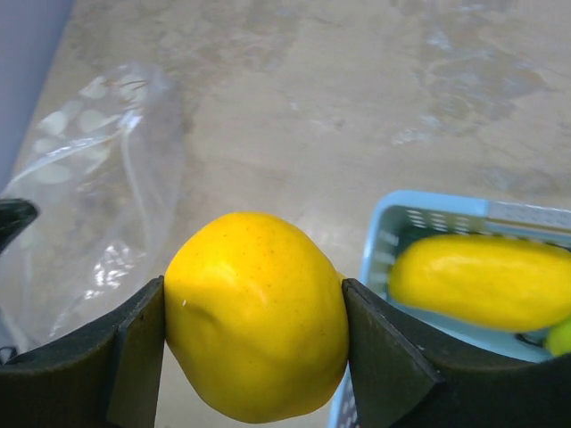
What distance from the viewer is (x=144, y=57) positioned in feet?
1.604

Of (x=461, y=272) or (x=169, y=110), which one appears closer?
(x=461, y=272)

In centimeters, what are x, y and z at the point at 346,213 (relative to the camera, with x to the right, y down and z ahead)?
(5.4, 0.0, 35.3)

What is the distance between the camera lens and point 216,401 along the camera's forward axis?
12.2cm

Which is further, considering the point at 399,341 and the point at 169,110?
the point at 169,110

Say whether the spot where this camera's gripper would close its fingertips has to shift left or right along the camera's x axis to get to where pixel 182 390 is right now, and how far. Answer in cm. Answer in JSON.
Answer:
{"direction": "left", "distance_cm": 9.7}

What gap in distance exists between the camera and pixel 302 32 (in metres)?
0.400

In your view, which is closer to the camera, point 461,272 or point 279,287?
point 279,287

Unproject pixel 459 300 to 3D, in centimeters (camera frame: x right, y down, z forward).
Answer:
(11.4, 5.7, 26.0)

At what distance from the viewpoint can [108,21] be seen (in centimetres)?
52.9

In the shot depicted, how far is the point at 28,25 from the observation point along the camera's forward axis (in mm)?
546

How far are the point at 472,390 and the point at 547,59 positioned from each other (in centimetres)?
34.0

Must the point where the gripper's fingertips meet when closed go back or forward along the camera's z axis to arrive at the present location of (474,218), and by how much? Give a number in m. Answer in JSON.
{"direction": "forward", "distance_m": 0.092}

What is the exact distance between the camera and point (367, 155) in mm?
354

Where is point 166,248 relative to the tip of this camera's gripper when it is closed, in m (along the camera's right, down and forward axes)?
(-0.123, 0.010, 0.281)

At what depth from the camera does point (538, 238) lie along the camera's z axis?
0.246m

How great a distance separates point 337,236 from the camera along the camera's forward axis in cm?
35.4

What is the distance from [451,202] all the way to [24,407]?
23.9cm

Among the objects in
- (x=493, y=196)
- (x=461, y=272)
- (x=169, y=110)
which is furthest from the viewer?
(x=169, y=110)

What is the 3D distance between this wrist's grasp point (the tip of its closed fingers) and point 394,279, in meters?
0.172

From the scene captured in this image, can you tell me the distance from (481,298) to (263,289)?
0.626 ft

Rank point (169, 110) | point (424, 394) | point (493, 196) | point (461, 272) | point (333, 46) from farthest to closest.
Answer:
point (169, 110)
point (333, 46)
point (493, 196)
point (461, 272)
point (424, 394)

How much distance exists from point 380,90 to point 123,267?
0.342 m

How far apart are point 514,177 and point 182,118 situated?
338 millimetres

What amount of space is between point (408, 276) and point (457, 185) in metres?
0.094

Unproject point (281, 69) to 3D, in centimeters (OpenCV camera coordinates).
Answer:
(-0.5, -14.9, 40.4)

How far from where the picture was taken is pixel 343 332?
0.419 ft
